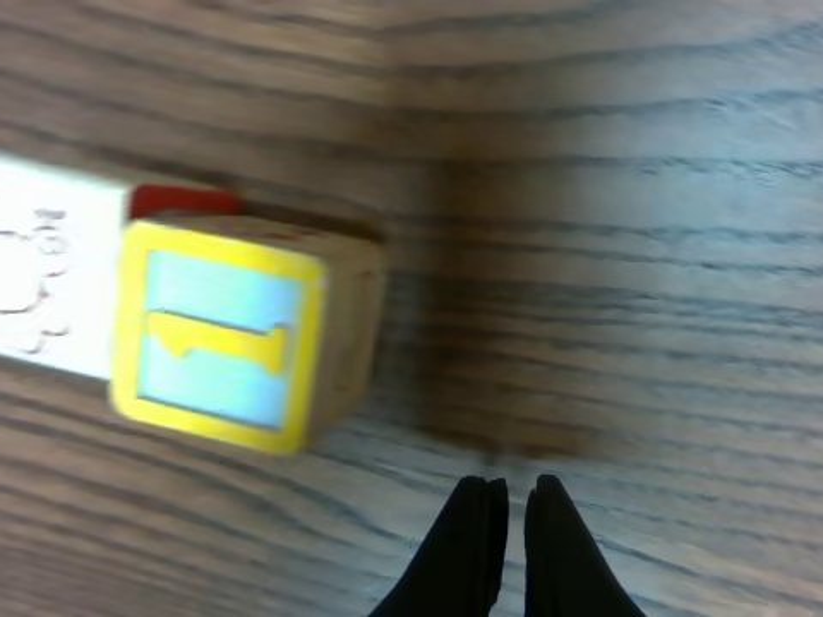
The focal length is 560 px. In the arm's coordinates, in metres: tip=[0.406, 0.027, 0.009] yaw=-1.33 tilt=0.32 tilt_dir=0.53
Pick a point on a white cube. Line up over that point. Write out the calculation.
White cube: at (14, 275)
Where the gripper would land: (497, 469)
Gap right in the image ≈ -0.067 m
Gap up in the image ≈ 0.040 m
Image right, in the arm's axes = (cos(yaw), sin(yaw)) = (cos(-1.33), sin(-1.33)) = (0.238, -0.971)
Image up, in the arm's axes = (-sin(yaw), cos(yaw)) = (0.971, 0.238)
Move = gap right · image right + gap up · image up = -0.067 · (0.238, -0.971) + 0.040 · (0.971, 0.238) = (0.023, 0.075) m
Target = tip + move = (0.406, 0.027) + (0.023, 0.075) = (0.429, 0.102) m
Length of the move = √(0.023² + 0.075²) = 0.078 m
Lined up already (within 0.02 m)? 0.078 ≥ 0.02, so no
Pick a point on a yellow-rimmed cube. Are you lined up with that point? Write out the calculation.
Yellow-rimmed cube: at (220, 335)
Where the gripper would land: (497, 469)
Gap right in the image ≈ -0.036 m
Gap up in the image ≈ 0.033 m
Image right, in the arm's axes = (cos(yaw), sin(yaw)) = (cos(-1.33), sin(-1.33)) = (0.238, -0.971)
Image up, in the arm's axes = (-sin(yaw), cos(yaw)) = (0.971, 0.238)
Move = gap right · image right + gap up · image up = -0.036 · (0.238, -0.971) + 0.033 · (0.971, 0.238) = (0.023, 0.043) m
Target = tip + move = (0.406, 0.027) + (0.023, 0.043) = (0.429, 0.070) m
Length of the move = √(0.023² + 0.043²) = 0.049 m
Lined up (within 0.02 m)? 0.049 ≥ 0.02, so no
